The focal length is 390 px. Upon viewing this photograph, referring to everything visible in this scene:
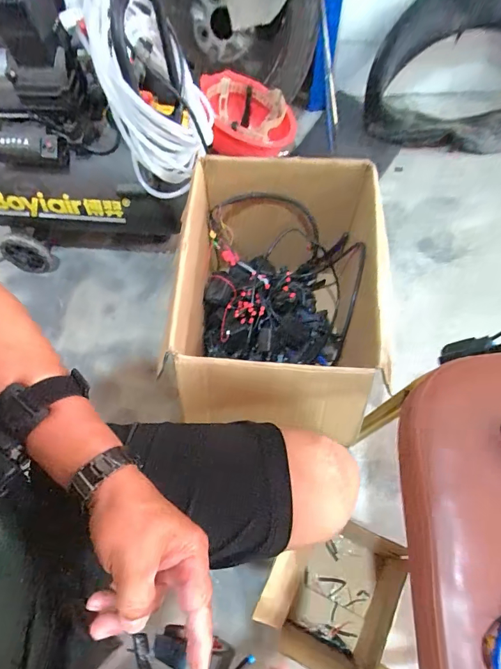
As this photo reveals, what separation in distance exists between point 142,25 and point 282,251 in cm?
45.9

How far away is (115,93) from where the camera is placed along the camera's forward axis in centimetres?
67.8

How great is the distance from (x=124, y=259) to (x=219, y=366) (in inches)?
21.43

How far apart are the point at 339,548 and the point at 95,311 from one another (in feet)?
2.510

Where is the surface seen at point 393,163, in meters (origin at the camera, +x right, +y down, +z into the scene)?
(0.368, -0.423, 1.147)

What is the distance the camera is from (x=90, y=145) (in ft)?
2.645

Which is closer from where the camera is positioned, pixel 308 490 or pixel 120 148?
pixel 308 490

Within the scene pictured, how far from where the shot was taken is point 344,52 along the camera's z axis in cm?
130.6

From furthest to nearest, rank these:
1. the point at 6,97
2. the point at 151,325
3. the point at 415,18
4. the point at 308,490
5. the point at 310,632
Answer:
the point at 415,18 → the point at 151,325 → the point at 6,97 → the point at 310,632 → the point at 308,490

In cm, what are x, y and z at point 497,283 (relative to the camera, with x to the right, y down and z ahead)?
(54.3, -9.6, 92.7)

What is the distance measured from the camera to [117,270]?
3.249 feet

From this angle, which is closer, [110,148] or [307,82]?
[110,148]

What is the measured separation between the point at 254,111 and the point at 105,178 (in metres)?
0.534

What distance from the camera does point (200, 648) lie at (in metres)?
0.234

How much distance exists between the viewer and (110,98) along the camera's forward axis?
69.9 cm

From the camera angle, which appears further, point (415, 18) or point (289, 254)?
point (415, 18)

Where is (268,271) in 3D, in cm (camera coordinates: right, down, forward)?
(3.5, -12.1, 89.6)

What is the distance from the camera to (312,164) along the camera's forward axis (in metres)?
0.781

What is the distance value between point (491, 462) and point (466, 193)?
94.1 cm

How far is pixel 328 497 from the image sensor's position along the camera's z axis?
31.2 cm

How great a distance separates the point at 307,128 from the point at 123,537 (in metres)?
1.204

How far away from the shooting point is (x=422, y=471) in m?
0.388

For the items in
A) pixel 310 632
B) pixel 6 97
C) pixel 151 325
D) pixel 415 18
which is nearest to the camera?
pixel 310 632
